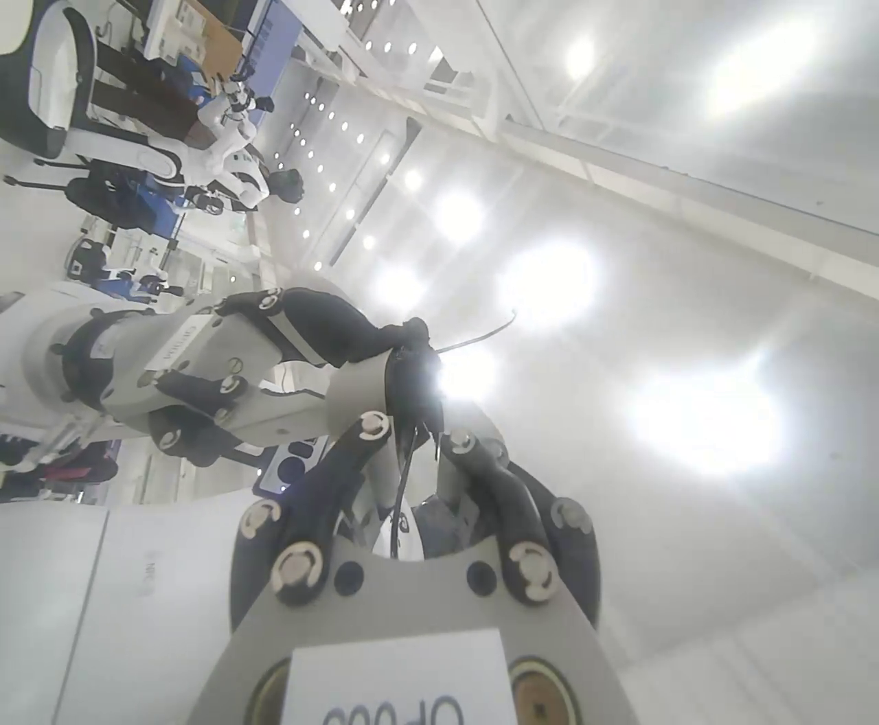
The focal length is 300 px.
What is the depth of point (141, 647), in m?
0.262
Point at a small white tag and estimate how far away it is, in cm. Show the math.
Location: (453, 678)
Edges: (289, 677), (508, 677)
Size in pixels = 508 − 289 = 219 px
Actual size ≈ 3.5 cm
Distance from the camera = focal length × actual size / size in pixels = 300 × 3.5 / 219 = 4.8 cm
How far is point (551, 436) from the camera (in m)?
4.152
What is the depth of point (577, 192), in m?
4.277
